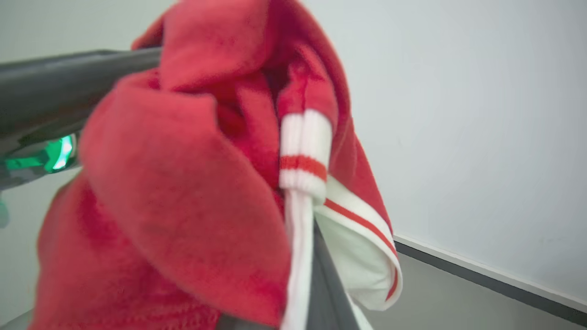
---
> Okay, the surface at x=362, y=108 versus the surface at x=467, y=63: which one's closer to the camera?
the surface at x=467, y=63
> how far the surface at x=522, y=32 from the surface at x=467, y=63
~96 mm
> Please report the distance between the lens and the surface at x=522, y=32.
~376 mm
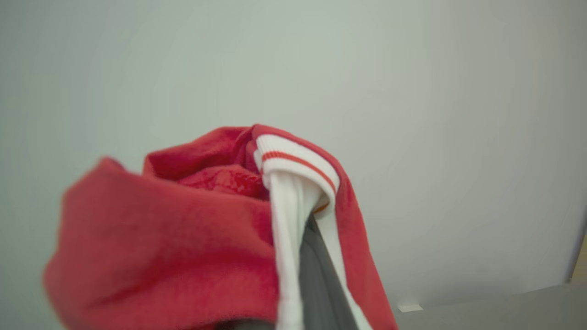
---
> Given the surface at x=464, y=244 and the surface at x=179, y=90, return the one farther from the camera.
the surface at x=464, y=244
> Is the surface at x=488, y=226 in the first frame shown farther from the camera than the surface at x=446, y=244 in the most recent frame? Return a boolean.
false
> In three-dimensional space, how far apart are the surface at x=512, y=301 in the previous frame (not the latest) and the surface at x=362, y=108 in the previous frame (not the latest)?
~637 mm
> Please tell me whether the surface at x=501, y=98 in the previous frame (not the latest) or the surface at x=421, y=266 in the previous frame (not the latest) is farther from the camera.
the surface at x=421, y=266 in the previous frame (not the latest)
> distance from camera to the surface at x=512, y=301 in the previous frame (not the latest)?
~536 mm
